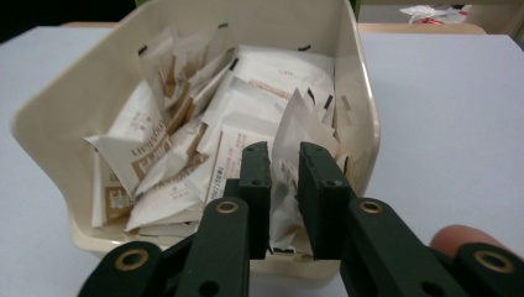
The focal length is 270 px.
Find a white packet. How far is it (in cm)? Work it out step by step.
Location: (134, 145)
Edges: (116, 117), (158, 157)
Apparent span = sqrt((158 - 116)**2 + (157 - 117)**2) = 58 px
Actual span ~ 3.2 cm
Distance from the camera = focal length * actual span / apparent span = 270 * 3.2 / 58 = 14.9 cm
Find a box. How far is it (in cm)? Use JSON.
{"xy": [73, 109], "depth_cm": 12.9}
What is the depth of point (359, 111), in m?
0.106
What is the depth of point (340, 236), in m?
0.076
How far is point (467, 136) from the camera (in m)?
0.231
